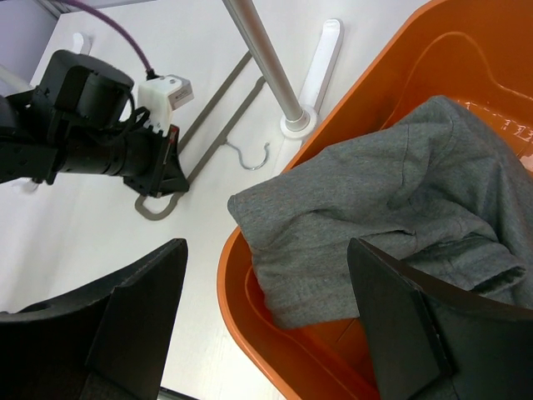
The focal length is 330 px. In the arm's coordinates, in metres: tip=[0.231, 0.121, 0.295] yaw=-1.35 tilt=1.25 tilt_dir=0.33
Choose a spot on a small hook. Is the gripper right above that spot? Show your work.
Small hook: pixel (267, 152)
Going straight down, the gripper lands at: (318, 281)
Gap right in the picture ≈ -0.093 m
Gap up in the picture ≈ 0.213 m
Picture right, in the arm's axes = (cos(yaw), sin(yaw)) = (cos(-1.35), sin(-1.35)) = (0.219, -0.976)
Picture up, in the arm's axes = (-sin(yaw), cos(yaw)) = (0.976, 0.219)
Move = gap right × picture right + gap up × picture up = -0.093 × (0.219, -0.976) + 0.213 × (0.976, 0.219) = (0.188, 0.137) m
Target = tip + move = (0.231, 0.121) + (0.188, 0.137) = (0.419, 0.258) m
Length of the move = √(0.188² + 0.137²) = 0.233 m
Lined up (within 0.02 m)? 0.233 ≥ 0.02, so no
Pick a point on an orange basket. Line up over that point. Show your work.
Orange basket: pixel (465, 50)
Going straight down, the gripper lands at: (318, 281)
Gap right in the picture ≈ 0.160 m
Gap up in the picture ≈ 0.235 m
Picture right, in the arm's axes = (cos(yaw), sin(yaw)) = (cos(-1.35), sin(-1.35)) = (0.219, -0.976)
Picture up, in the arm's axes = (-sin(yaw), cos(yaw)) = (0.976, 0.219)
Move = gap right × picture right + gap up × picture up = 0.160 × (0.219, -0.976) + 0.235 × (0.976, 0.219) = (0.264, -0.105) m
Target = tip + move = (0.231, 0.121) + (0.264, -0.105) = (0.495, 0.016) m
Length of the move = √(0.264² + (-0.105)²) = 0.284 m
Already lined up (within 0.02 m)? 0.284 ≥ 0.02, so no
